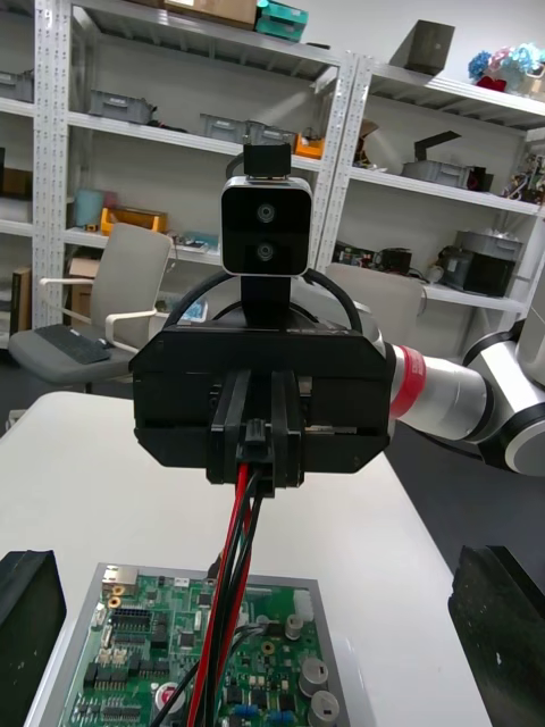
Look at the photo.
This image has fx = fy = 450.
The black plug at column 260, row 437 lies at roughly 0.14 m from the camera.
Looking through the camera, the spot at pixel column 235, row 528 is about 0.12 m away.
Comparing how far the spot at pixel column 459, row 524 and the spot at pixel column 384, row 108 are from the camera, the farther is the spot at pixel column 384, row 108.
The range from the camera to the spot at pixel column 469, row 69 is 2.58 m.
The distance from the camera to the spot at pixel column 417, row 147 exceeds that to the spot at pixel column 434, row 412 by 2.35 m.
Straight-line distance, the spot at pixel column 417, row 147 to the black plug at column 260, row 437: 3.08 m.
